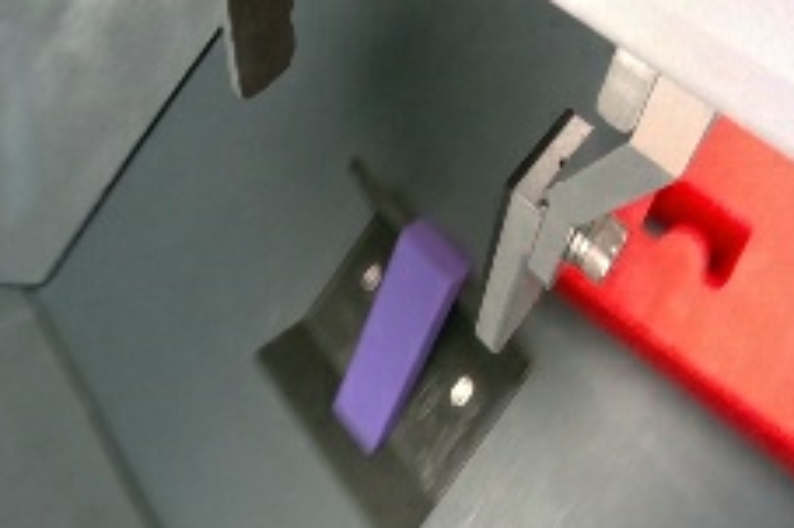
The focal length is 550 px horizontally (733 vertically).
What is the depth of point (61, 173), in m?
0.41
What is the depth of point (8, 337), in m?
0.41
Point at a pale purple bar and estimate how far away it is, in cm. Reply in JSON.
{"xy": [424, 277], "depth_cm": 26.4}
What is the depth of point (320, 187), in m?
0.37
